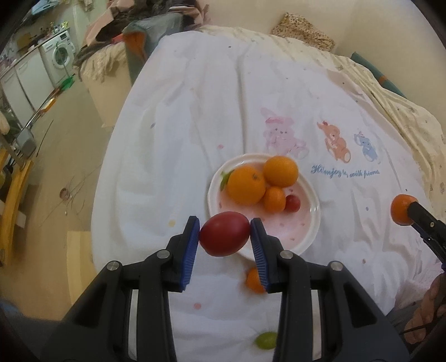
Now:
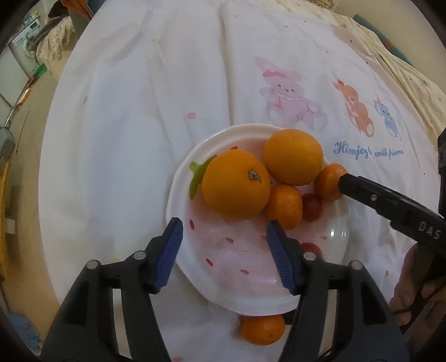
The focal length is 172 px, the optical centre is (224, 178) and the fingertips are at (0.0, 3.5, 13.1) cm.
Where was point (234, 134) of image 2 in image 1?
[246, 159]
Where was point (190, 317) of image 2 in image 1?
[213, 266]
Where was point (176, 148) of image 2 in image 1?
[212, 164]
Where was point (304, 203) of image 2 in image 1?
[287, 200]
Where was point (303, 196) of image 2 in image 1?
[287, 196]
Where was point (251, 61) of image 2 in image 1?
[258, 111]
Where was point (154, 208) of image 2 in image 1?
[199, 195]
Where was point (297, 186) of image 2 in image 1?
[283, 189]
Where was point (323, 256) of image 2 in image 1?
[302, 237]
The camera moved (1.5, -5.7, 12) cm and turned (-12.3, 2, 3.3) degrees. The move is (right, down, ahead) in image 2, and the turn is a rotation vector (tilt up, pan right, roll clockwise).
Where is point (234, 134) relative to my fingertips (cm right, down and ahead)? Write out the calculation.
In image 1: (246, 159)
Lens distortion: small
With the camera's turn undone = (246, 159) rotated by (12.3, -2, -3.3) degrees = (239, 119)
Shift in y = 119 − 134 = -15 px
Pixels from centre = 119 − 178 = -59 px
Depth = (focal length × move down − pixels from centre × move ahead) / shift = (172 × (-5.7) − (-59) × 12) / (-15) = (-980.4 − (-708)) / (-15) = -272.4 / (-15) = 18.2 cm
Right of the camera = (x − centre x) × depth / focal length = (234 − 224) × 18.2 / 172 = 1.1 cm
Down from the camera = (y − centre y) × depth / focal length = (134 − 178) × 18.2 / 172 = -4.7 cm
Offset = (right, down, depth) − fingertips = (1.1, -4.7, 18.2) − (0.0, 3.5, 13.1) = (1.1, -8.2, 5.1) cm
Between the fingers? no
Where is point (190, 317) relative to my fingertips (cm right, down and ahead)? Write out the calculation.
In image 1: (213, 266)
Lens distortion: too large to triangulate
Depth ≈ 12.1 cm
Right of the camera ≈ -3.2 cm
Down from the camera ≈ 13.1 cm
Offset = (right, down, depth) − fingertips = (-3.2, 13.1, 12.1) − (0.0, 3.5, 13.1) = (-3.2, 9.6, -1.0) cm
Between the fingers? no
